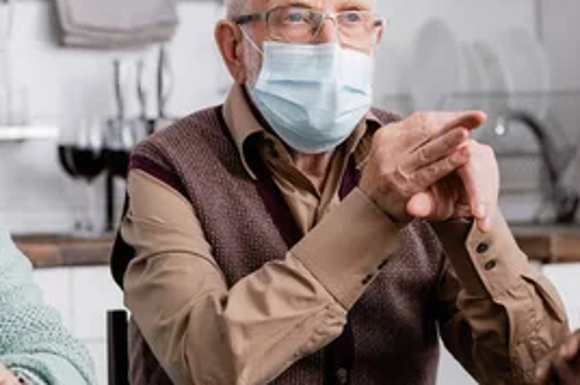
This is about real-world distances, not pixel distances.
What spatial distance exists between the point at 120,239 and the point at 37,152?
6.18ft

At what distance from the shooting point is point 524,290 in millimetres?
2172

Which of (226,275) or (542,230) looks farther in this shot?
(542,230)

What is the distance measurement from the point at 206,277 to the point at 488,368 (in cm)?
39

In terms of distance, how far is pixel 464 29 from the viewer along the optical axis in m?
4.57

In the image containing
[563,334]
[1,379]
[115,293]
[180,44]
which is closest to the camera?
[1,379]

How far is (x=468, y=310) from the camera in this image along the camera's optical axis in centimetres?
220

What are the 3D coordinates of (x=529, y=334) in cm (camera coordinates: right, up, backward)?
(30, -18, -217)

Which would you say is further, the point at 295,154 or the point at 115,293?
the point at 115,293

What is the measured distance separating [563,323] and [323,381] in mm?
312

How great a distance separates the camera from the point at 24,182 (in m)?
4.07

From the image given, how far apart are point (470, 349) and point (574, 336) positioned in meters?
0.68

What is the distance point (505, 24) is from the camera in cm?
461

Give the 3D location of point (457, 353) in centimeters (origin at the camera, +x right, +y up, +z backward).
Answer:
(22, -21, -227)

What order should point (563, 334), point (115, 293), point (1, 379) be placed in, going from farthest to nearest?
point (115, 293) → point (563, 334) → point (1, 379)

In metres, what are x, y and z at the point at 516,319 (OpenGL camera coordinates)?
(0.28, -0.16, -2.16)

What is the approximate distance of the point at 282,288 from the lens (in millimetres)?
2021

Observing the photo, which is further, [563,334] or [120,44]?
[120,44]

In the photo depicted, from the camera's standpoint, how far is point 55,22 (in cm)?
411

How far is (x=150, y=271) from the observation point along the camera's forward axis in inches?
83.6

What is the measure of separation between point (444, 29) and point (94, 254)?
1.32 metres

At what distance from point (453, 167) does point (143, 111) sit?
2.11m

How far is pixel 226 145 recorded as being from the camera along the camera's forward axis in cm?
229
